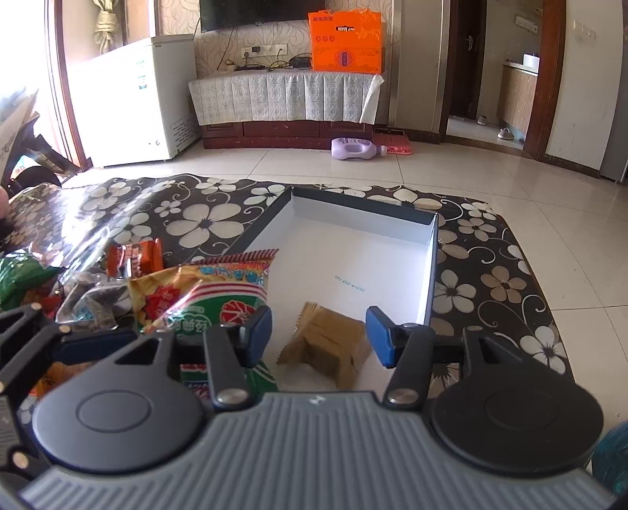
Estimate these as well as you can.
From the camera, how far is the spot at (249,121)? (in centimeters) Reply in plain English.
Relative to the camera, the spot at (249,121) sits at a depth of 171.0 centimeters.
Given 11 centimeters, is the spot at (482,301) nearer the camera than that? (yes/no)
no
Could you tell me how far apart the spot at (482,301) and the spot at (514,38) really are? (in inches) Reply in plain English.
The spot at (482,301) and the spot at (514,38) sit about 141.6 inches from each other.
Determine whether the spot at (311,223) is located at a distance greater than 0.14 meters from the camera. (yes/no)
yes
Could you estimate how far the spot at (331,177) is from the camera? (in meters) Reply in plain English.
The camera is separated from the spot at (331,177) by 1.471 meters.
